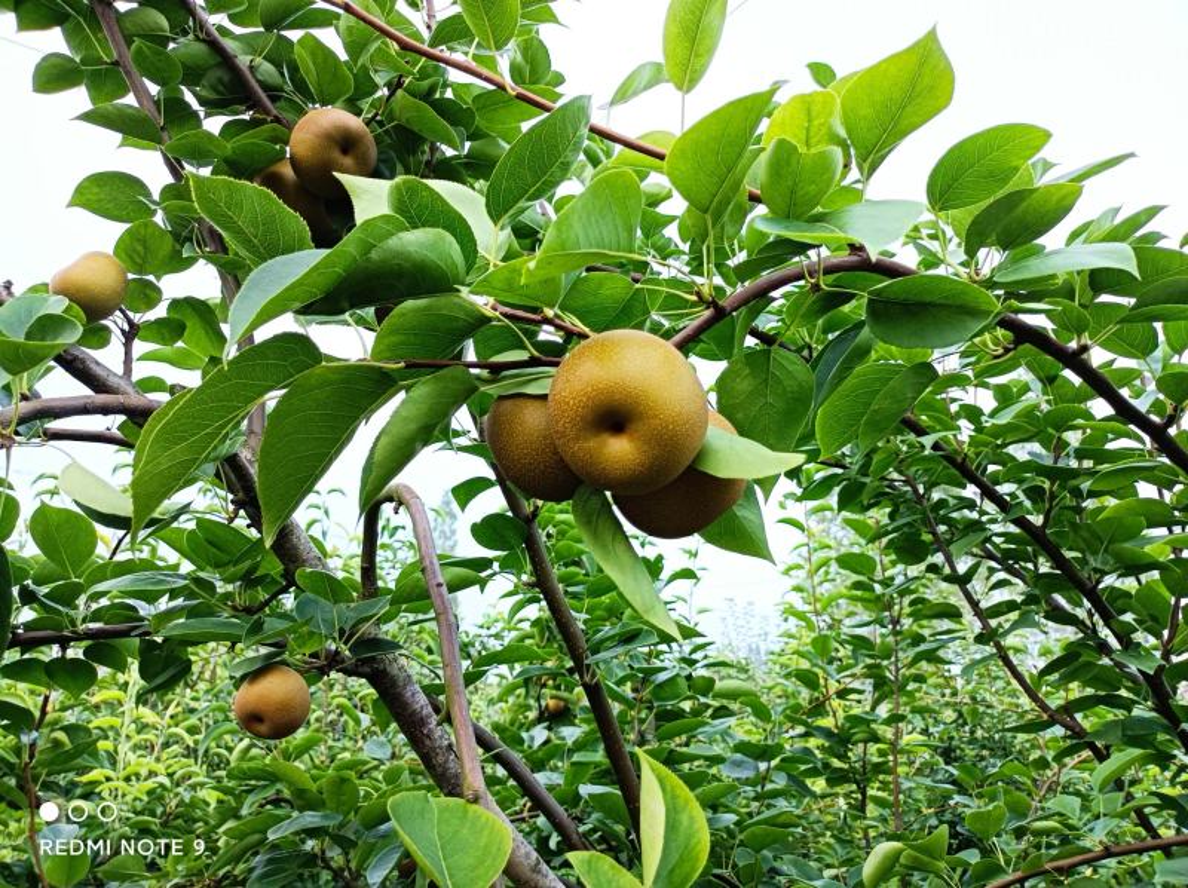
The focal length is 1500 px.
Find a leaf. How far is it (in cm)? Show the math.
Pixel: (210, 418)
Edge pixels: (132, 490), (299, 334)
Size in the image = sqrt((299 - 132)^2 + (490 - 334)^2) = 229 px
Physical size ≈ 11.3 cm
Depth = focal length * physical size / size in the image = 1500 * 11.3 / 229 = 74.0 cm
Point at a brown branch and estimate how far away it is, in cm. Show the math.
Pixel: (575, 652)
Edge pixels: (495, 468), (637, 833)
Size in the image = sqrt((637 - 495)^2 + (833 - 468)^2) = 392 px
Physical size ≈ 31.5 cm
Depth = focal length * physical size / size in the image = 1500 * 31.5 / 392 = 120.5 cm
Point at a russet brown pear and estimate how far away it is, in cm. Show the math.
Pixel: (627, 412)
Edge pixels: (596, 336), (658, 489)
Size in the image = sqrt((658 - 596)^2 + (489 - 336)^2) = 165 px
Physical size ≈ 8.2 cm
Depth = focal length * physical size / size in the image = 1500 * 8.2 / 165 = 74.5 cm
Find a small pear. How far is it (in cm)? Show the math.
Pixel: (330, 150)
Edge pixels: (293, 171), (367, 129)
Size in the image = sqrt((367 - 293)^2 + (171 - 129)^2) = 85 px
Physical size ≈ 6.5 cm
Depth = focal length * physical size / size in the image = 1500 * 6.5 / 85 = 114.7 cm
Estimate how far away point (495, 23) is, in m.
1.01
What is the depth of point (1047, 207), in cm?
83.9
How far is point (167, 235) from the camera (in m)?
1.24
